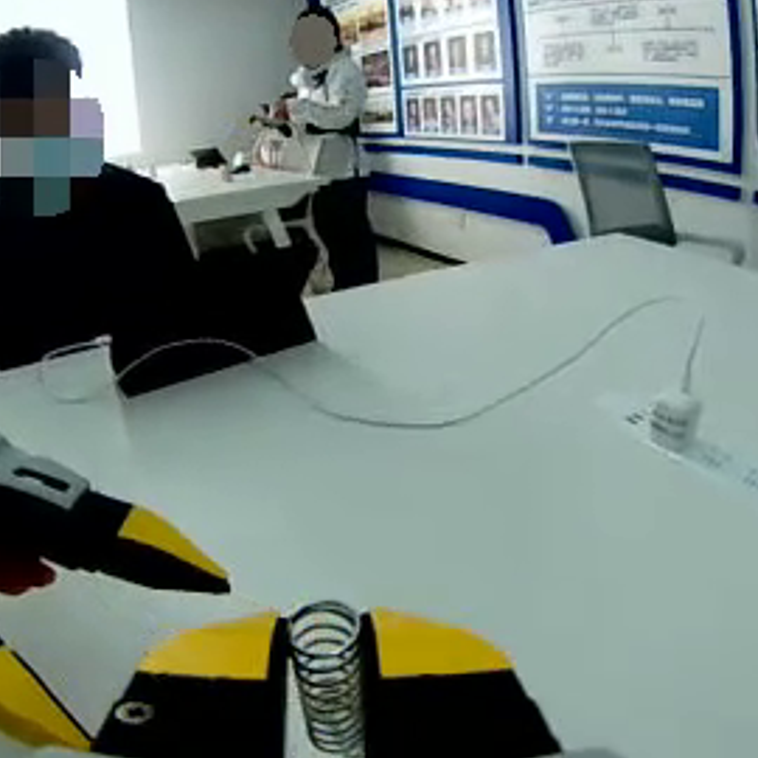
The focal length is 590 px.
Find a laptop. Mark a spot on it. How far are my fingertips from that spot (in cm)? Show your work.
Where the fingertips would meet: pixel (344, 604), depth: about 12.5 cm
Laptop: pixel (242, 298), depth: about 61.7 cm
Ahead = object depth - fingertip depth = 61.7 - 12.5 = 49.2 cm
Right of the fingertips: about -9.2 cm
Down from the fingertips: about -10.0 cm
Distance = sqrt(ahead^2 + right^2 + down^2) = sqrt(49.2^2 + (-9.2)^2 + (-10.0)^2) = 51.0 cm
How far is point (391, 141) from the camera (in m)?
3.942
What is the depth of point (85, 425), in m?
0.526
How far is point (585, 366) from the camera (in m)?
0.555
